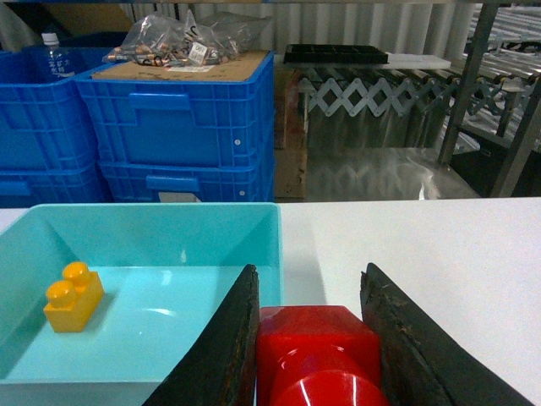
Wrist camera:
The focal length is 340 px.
Q: Range to pixel column 424, row 90? (Unit: mm) A rough figure will do. Number only.
A: 1467
Q: What's the distance to pixel column 139, row 107 from the camera position? (Unit: mm) A rough figure will do. Number only.
A: 580
Q: At what distance from the camera does pixel column 342, row 29 appear? (Unit: mm) A rough figure will do. Number only.
A: 1885
Q: i need the depth for pixel column 426, row 29
(Unit: mm) A rough figure will do. Number only.
A: 1900
